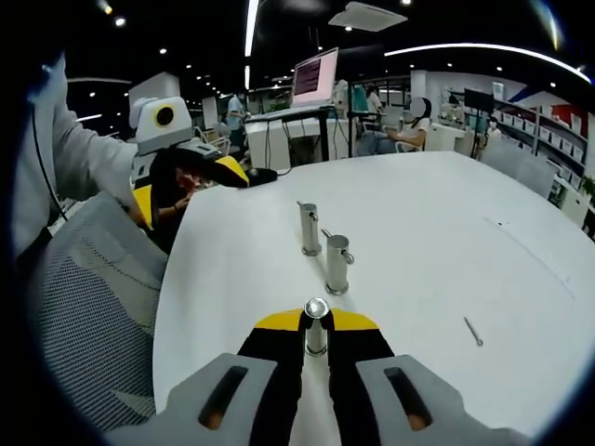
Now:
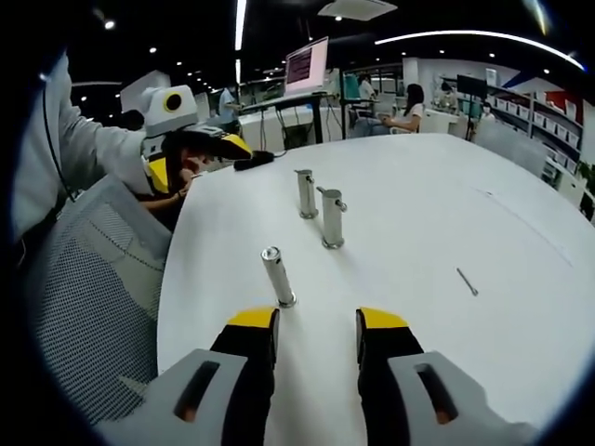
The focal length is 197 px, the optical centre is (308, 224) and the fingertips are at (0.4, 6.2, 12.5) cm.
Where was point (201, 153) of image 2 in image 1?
[195, 174]
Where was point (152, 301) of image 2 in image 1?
[149, 319]
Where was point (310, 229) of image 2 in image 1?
[313, 267]
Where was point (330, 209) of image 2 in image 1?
[335, 258]
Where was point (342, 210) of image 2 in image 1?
[348, 262]
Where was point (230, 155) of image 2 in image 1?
[224, 179]
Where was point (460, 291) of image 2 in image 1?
[465, 340]
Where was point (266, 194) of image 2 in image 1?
[267, 220]
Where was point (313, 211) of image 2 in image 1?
[316, 247]
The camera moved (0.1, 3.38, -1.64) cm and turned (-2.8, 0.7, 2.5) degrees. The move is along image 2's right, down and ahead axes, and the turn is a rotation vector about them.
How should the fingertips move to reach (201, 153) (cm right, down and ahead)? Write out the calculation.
Match in image 1: (195, 174)
Lens distortion: too large to triangulate
Estimated depth ≈ 23.0 cm
Right of the camera ≈ -14.9 cm
Down from the camera ≈ -9.8 cm
From the fingertips = (right, down, depth) − fingertips = (-14.9, -9.8, 23.0) − (0.4, 6.2, 12.5) = (-15.3, -16.0, 10.5) cm
Between the fingers? no
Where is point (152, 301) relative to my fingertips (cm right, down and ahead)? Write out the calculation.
Match in image 1: (149, 319)
Lens distortion: too large to triangulate
Estimated depth ≈ 20.7 cm
Right of the camera ≈ -23.3 cm
Down from the camera ≈ 11.5 cm
From the fingertips = (right, down, depth) − fingertips = (-23.3, 11.5, 20.7) − (0.4, 6.2, 12.5) = (-23.7, 5.3, 8.2) cm
Between the fingers? no
